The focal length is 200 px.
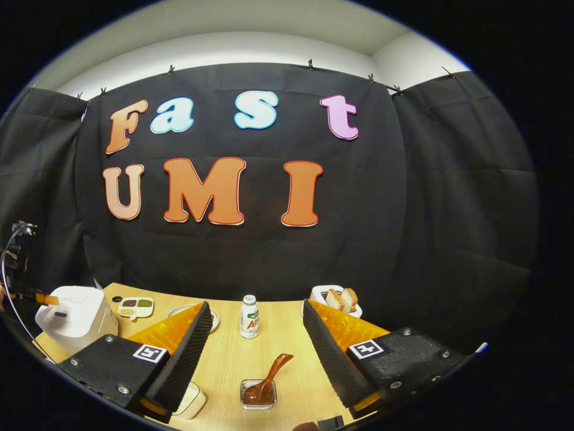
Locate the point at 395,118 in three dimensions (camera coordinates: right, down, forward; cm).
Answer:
(62.5, -58.7, 79.6)

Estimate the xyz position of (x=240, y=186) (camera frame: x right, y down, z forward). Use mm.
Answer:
(-185, -134, 749)

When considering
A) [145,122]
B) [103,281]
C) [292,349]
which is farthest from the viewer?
[103,281]

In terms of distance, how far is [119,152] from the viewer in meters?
0.64

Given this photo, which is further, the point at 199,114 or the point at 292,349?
the point at 199,114

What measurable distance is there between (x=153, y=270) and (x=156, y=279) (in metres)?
0.07

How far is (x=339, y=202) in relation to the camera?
2.660ft

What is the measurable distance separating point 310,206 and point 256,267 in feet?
1.24

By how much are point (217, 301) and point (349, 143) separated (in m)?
0.99

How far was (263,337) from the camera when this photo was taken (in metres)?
0.51

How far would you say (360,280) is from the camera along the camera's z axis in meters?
0.88

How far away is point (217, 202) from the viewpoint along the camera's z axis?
0.75 m

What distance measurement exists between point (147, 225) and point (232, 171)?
0.51m

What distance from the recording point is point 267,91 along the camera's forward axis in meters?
0.71

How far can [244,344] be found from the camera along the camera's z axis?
1.532 feet

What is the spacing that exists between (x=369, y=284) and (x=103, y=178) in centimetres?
157.2

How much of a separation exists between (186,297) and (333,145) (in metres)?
1.02

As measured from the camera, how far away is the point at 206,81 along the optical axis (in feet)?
2.15

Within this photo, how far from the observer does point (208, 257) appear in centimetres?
78.0

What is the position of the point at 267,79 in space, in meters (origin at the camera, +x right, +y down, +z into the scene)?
(-0.053, -0.742, 0.697)

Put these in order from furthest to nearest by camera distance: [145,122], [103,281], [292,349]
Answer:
1. [103,281]
2. [145,122]
3. [292,349]

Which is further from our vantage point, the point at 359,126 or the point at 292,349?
the point at 359,126

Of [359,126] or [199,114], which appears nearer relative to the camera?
[199,114]
